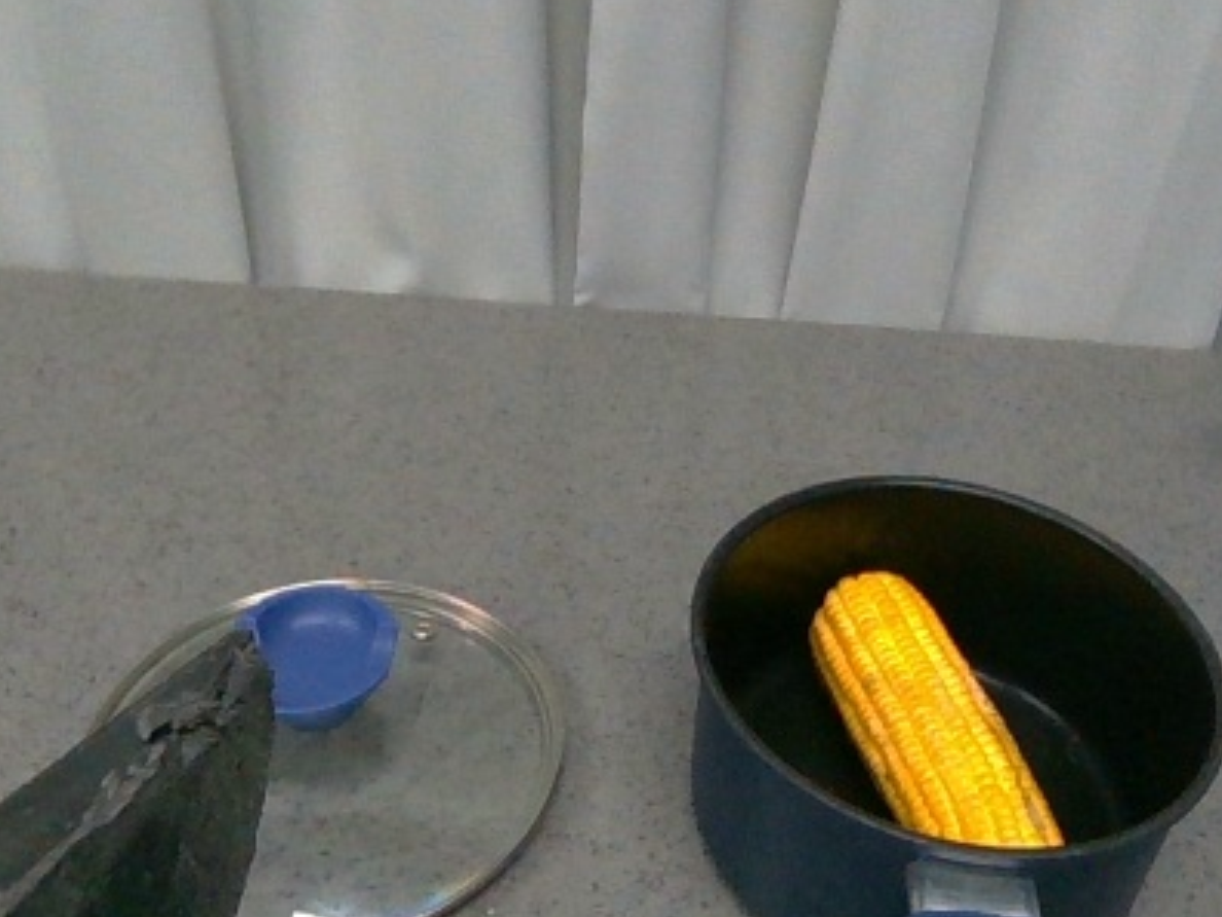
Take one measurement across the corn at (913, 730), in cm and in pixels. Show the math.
Real size ≈ 4.4 cm
Edges: (865, 757), (985, 693)
Apparent size = sqrt((985 - 865)^2 + (757 - 693)^2) = 136 px
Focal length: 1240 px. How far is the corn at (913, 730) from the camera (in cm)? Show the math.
Depth = focal length * real size / apparent size = 1240 * 4.4 / 136 = 40.1 cm
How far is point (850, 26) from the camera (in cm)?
62.4
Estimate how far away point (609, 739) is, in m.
0.456
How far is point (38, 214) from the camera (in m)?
0.721
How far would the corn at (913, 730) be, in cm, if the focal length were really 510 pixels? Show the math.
Depth = focal length * real size / apparent size = 510 * 4.4 / 136 = 16.5 cm
